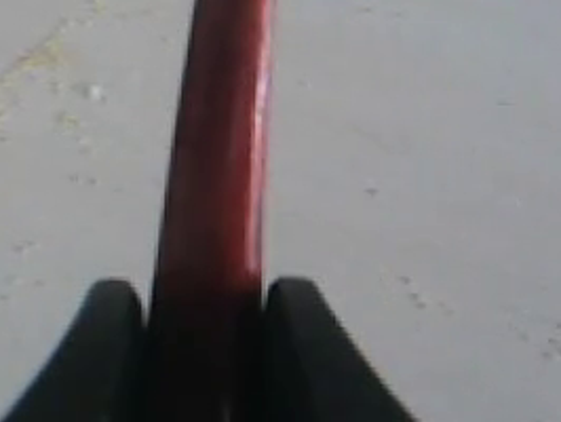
Please report the distance between the lens and pixel [458, 144].
A) 8.0 inches
B) 11.5 inches
B)
Please determine how far apart pixel [458, 144] and pixel [20, 254] are.
A) 18.8 inches
B) 9.9 inches
C) 5.2 inches
D) 35.7 inches
C)
What is the depth value of pixel [389, 36]?
A) 4.4 inches
B) 18.7 inches
C) 7.2 inches
D) 11.6 inches
D)
Estimate the distance between the camera and pixel [20, 146].
A) 28.7 inches
B) 18.7 inches
C) 44.1 inches
D) 12.2 inches
D)
Camera-to-pixel [477, 254] range?
A) 1.2 inches
B) 11.5 inches
C) 2.5 inches
D) 5.3 inches
B)
